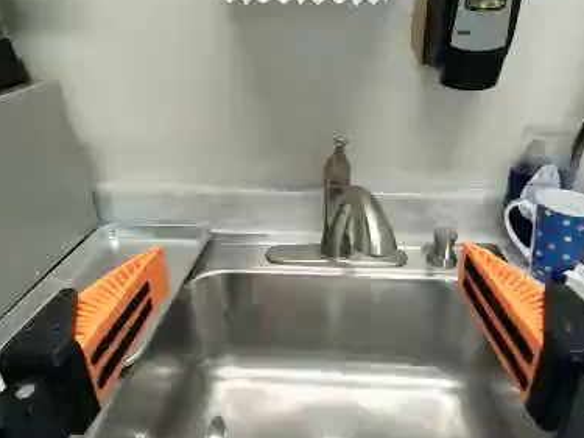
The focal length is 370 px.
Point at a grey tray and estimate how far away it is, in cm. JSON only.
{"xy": [114, 243], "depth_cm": 75.1}
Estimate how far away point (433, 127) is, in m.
0.700
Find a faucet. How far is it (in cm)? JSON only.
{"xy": [363, 239], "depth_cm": 44.9}
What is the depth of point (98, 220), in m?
0.782
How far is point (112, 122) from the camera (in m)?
0.732
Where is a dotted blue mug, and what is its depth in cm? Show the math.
Position in the image: (567, 215)
Edges: (537, 192), (580, 259)
Size in pixels = √((580 - 537)² + (259 - 192)²) = 80 px
Physical size ≈ 12.8 cm
Distance from the camera = focal length · physical size / size in pixels = 370 · 12.8 / 80 = 59.2 cm
